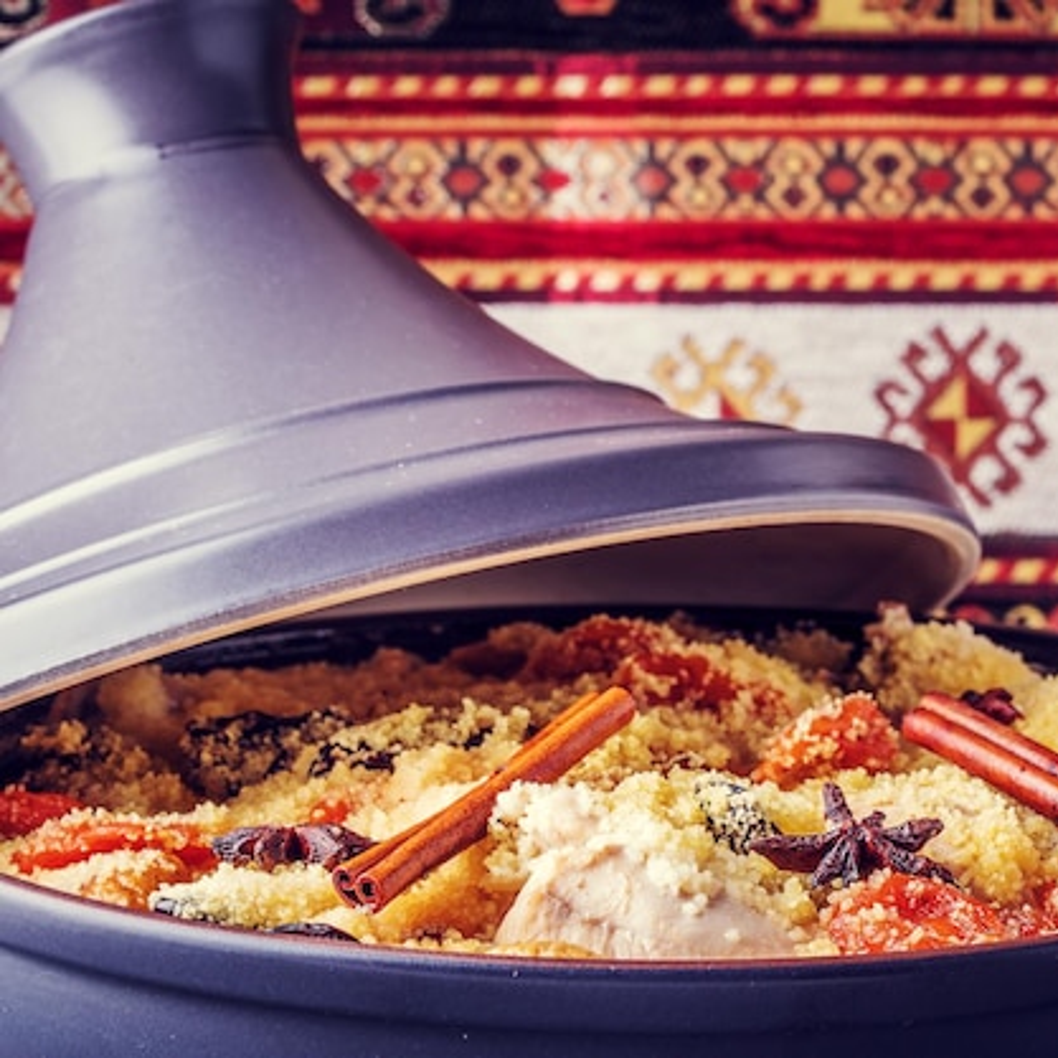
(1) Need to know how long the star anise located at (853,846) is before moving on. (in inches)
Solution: 1.5 inches
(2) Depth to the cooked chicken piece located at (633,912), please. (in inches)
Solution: 22.8 inches
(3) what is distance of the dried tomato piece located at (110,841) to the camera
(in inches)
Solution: 24.9 inches
